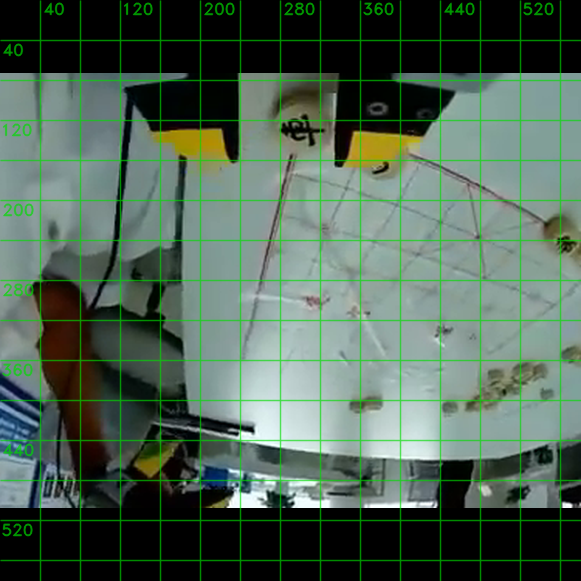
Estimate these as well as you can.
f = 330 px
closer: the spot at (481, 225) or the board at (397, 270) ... The spot at (481, 225)
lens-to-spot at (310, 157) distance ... 15.9 cm
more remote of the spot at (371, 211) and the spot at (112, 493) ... The spot at (112, 493)
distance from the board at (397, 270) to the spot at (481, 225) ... 6.7 cm
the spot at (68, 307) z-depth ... 38.2 cm
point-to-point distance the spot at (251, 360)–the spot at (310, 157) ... 25.8 cm
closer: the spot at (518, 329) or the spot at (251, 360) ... The spot at (518, 329)
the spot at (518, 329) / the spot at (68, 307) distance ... 54.3 cm
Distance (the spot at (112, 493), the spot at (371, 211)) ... 34.7 cm
